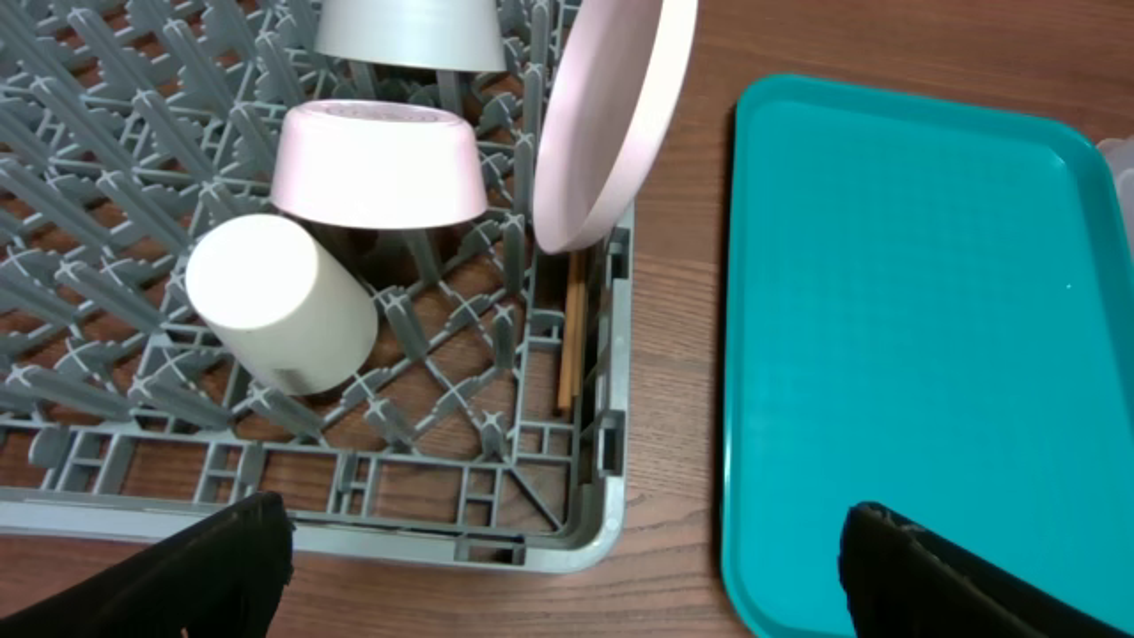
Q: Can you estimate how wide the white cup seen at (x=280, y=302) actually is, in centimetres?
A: Close to 6 centimetres.
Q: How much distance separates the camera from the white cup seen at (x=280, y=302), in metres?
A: Somewhere near 0.25 metres.
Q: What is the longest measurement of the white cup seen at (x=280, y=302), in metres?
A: I make the white cup seen at (x=280, y=302) about 0.10 metres.
